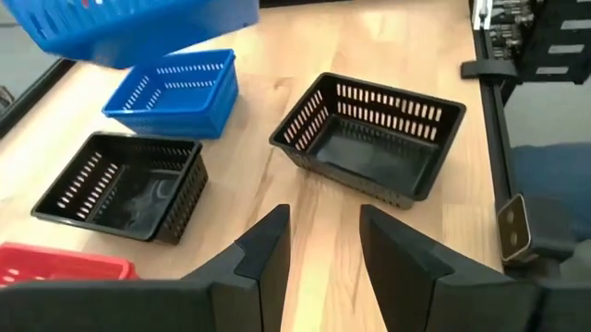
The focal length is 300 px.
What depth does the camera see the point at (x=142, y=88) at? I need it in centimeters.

The camera is 42.2 centimeters from the point at (x=142, y=88).

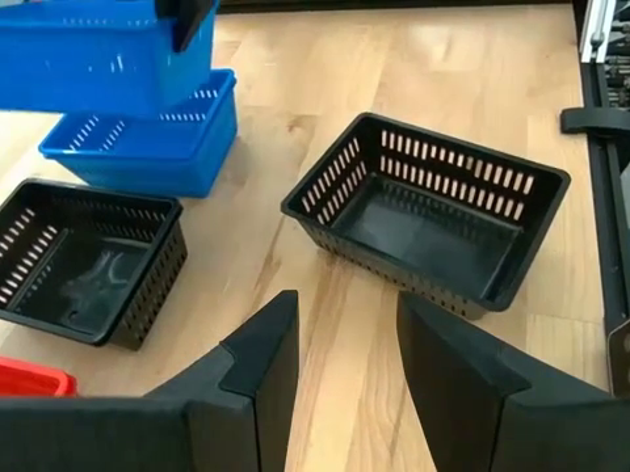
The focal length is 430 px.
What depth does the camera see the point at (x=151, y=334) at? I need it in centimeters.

The camera is 30.8 centimeters from the point at (x=151, y=334).

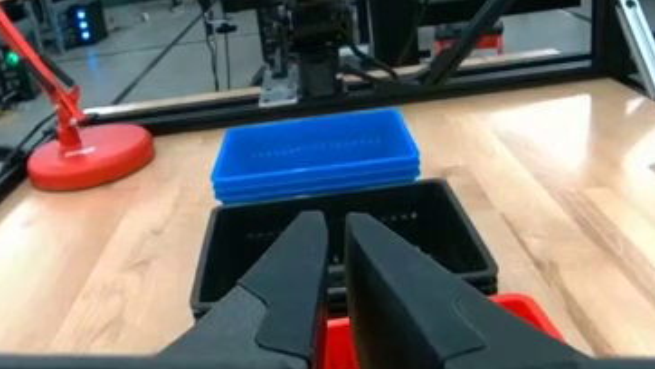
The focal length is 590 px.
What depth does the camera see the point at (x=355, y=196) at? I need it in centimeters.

The camera is 39.4 centimeters from the point at (x=355, y=196).

